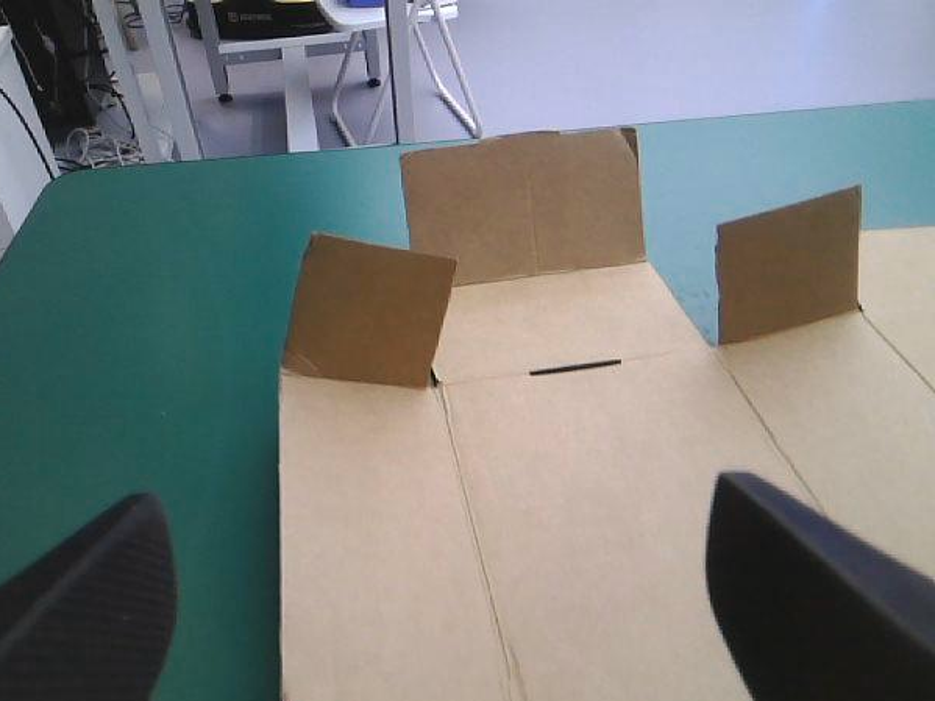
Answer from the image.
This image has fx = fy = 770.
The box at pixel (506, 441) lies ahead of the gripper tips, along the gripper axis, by 29 cm.
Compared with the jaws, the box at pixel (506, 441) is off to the right.
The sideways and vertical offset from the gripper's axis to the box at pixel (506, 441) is 5 cm to the right and 14 cm down.
